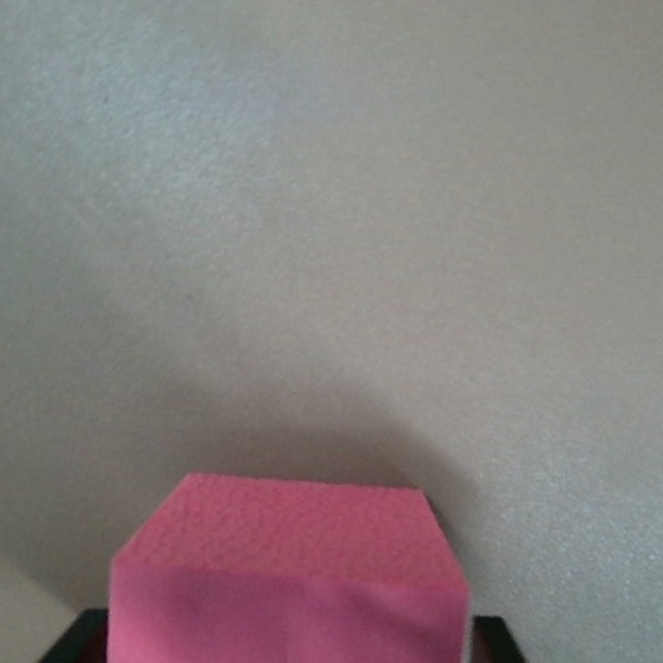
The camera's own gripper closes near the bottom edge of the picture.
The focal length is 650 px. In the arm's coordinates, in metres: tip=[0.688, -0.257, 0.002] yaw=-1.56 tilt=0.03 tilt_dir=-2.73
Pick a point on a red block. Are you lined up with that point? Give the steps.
Red block: pixel (280, 658)
Spot straight below the gripper: (295, 641)
Error right in the picture ≈ 0.001 m
Error up in the picture ≈ 0.027 m, after correcting for the viewing angle (in raw pixels, the point is below the landing spot)
Picture right, in the arm's axes = (cos(yaw), sin(yaw)) = (cos(-1.56), sin(-1.56)) = (0.011, -1.000)
Picture up, in the arm's axes = (-sin(yaw), cos(yaw)) = (1.000, 0.011)
Move = error right * picture right + error up * picture up = 0.001 * (0.011, -1.000) + 0.027 * (1.000, 0.011) = (0.027, -0.001) m
New position = tip + move = (0.688, -0.257) + (0.027, -0.001) = (0.715, -0.258) m
Length of the move = sqrt(0.027^2 + (-0.001)^2) = 0.027 m
Lined up (within 0.02 m)? 0.027 >= 0.02, so no
